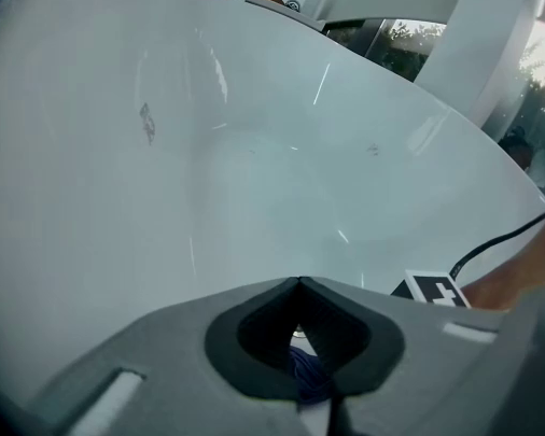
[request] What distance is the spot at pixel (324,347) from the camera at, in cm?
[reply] The spot at pixel (324,347) sits about 8.4 cm away.
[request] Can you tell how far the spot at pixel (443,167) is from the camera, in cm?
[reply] Maybe 21.0 cm.
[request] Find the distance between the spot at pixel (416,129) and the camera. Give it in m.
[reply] About 0.255 m from the camera.
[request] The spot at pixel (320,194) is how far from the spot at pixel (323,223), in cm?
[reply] roughly 11.2 cm
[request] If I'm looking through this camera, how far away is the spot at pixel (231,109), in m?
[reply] Approximately 0.575 m.
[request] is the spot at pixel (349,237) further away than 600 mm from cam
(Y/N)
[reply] N.
